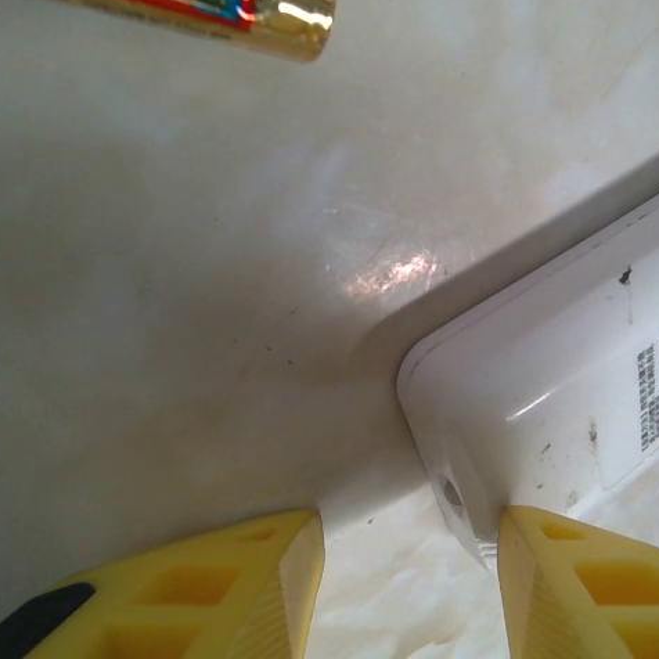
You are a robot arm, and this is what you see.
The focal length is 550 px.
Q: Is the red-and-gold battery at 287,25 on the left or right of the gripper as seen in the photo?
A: Left.
